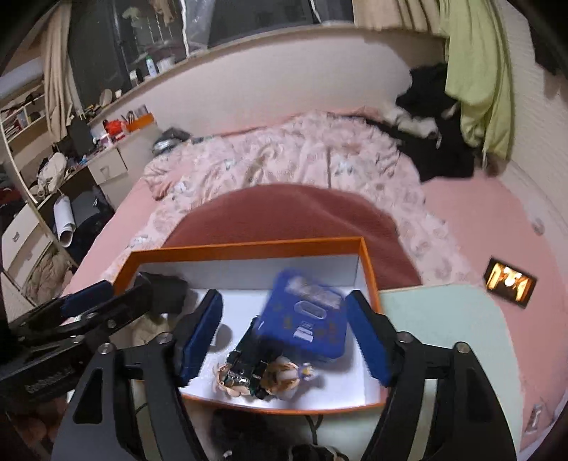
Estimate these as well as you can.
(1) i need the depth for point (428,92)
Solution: 66.3 cm
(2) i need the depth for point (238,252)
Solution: 18.7 cm
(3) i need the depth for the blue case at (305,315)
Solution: 14.6 cm
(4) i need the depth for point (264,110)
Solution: 107.7 cm
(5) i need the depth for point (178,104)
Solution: 104.9 cm
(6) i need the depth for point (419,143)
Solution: 70.7 cm
